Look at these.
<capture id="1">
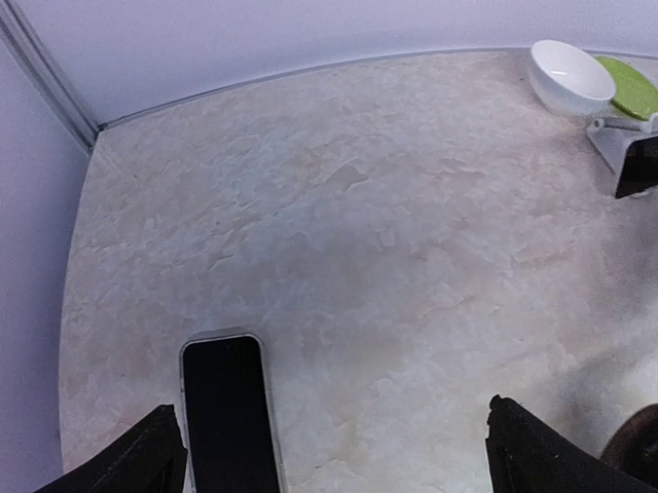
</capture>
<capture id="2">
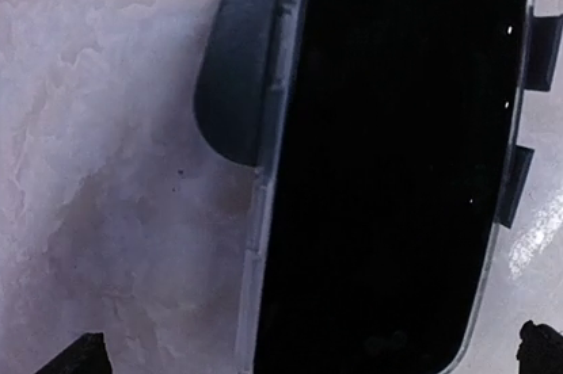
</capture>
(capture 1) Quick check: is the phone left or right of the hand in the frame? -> left
